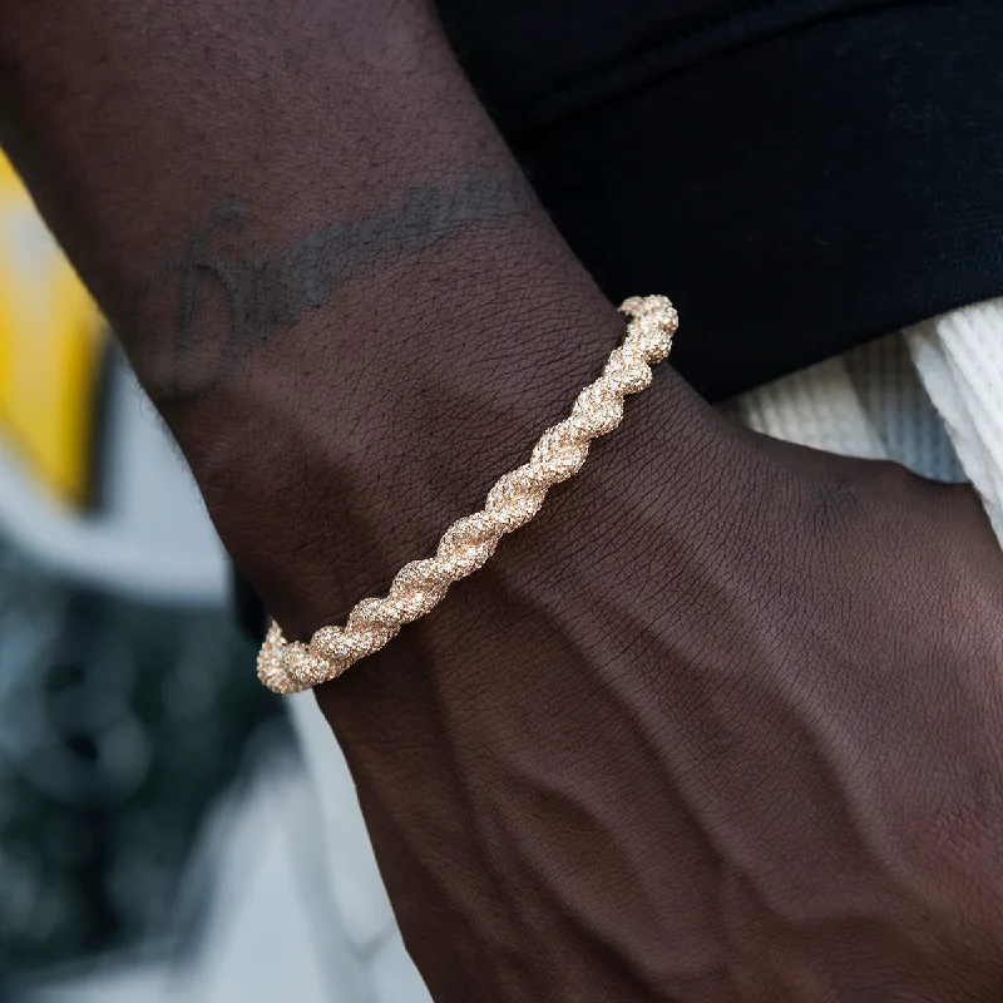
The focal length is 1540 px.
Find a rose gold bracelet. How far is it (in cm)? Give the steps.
Position in the image: (488, 522)
Edges: (277, 691), (676, 326)
Span in the image = √((676 − 277)² + (691 − 326)²) = 541 px
Real span ≈ 7.0 cm
Depth = focal length × real span ÷ span in the image = 1540 × 7.0 ÷ 541 = 19.9 cm
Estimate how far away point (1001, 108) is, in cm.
20.3
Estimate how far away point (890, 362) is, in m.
0.23
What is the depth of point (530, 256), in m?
0.21
